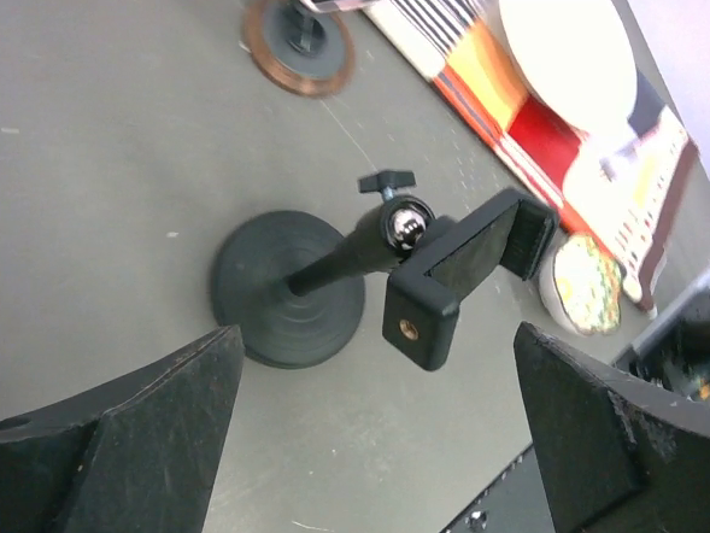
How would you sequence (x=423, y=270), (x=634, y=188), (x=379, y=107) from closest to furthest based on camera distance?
1. (x=423, y=270)
2. (x=379, y=107)
3. (x=634, y=188)

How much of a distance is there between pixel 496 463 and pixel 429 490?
0.070 m

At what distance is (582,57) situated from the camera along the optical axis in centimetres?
53.5

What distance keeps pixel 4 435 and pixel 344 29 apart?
40.9 centimetres

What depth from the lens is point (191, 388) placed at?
0.112 meters

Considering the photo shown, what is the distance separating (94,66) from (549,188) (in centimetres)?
40.4

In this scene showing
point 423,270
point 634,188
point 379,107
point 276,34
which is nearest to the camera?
point 423,270

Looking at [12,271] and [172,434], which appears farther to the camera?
[12,271]

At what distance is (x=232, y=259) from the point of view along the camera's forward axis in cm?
31.3

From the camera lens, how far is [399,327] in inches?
6.29

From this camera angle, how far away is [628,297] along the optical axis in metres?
0.507

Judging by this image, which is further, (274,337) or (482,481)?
(482,481)

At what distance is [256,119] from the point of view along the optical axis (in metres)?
0.358

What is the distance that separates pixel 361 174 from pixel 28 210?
0.749 feet

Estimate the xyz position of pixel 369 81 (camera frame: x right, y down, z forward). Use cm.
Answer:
(1.3, -16.1, 41.4)

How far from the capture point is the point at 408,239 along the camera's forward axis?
184 mm

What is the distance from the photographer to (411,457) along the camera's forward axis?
35.6 centimetres

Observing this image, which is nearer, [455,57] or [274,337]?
[274,337]

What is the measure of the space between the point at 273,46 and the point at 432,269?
287mm

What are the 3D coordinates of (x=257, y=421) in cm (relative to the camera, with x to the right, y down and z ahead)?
(-6.5, 10.3, 31.2)

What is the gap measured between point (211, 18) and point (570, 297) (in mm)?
383

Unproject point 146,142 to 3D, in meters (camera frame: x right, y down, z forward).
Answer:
(-0.139, -0.082, 0.319)

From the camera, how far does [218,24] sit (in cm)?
36.1
